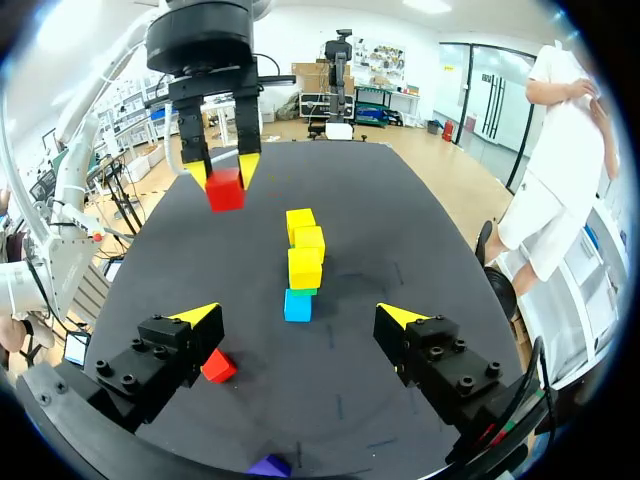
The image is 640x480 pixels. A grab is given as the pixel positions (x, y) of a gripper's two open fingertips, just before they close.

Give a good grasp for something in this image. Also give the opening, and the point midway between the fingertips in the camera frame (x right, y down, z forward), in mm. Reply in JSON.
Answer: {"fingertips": [[285, 257], [330, 253]], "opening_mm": 51, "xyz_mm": [2, 26, 242]}

